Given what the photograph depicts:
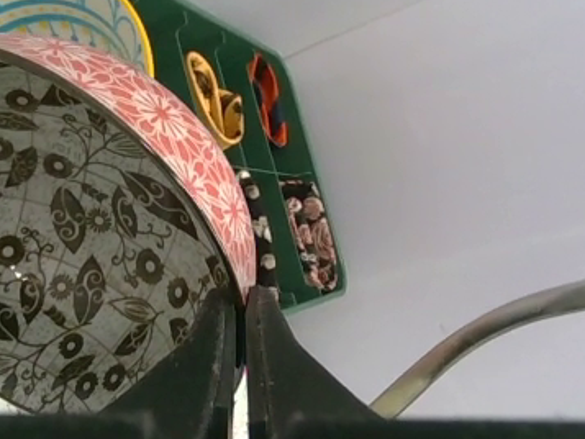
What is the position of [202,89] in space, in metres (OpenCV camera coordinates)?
(-0.072, -0.103, 0.505)

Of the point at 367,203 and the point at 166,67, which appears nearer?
the point at 166,67

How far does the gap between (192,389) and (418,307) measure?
550mm

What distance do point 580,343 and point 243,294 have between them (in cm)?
51.1

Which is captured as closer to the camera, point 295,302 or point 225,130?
point 225,130

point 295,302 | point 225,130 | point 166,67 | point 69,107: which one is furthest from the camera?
point 295,302

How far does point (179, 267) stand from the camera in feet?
0.616

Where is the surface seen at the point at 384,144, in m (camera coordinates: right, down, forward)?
(0.088, -0.072, 0.631)

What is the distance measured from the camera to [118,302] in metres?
0.196

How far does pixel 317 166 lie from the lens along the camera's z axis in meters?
0.654

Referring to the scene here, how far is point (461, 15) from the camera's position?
605 millimetres

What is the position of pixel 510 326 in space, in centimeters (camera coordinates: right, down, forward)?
(8.2, 4.0, 24.8)

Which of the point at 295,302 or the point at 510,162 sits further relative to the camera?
the point at 510,162

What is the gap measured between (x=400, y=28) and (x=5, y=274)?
513mm

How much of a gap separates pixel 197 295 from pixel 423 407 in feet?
1.572

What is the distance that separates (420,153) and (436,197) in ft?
0.146

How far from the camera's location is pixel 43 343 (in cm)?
19.4

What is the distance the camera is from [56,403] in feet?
0.609

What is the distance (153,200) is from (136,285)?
28 mm

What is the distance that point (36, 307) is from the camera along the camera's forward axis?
0.197 metres

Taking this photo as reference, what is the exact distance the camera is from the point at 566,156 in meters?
0.571

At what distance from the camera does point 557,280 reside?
57.2cm

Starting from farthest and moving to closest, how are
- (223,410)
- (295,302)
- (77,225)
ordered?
(295,302), (77,225), (223,410)
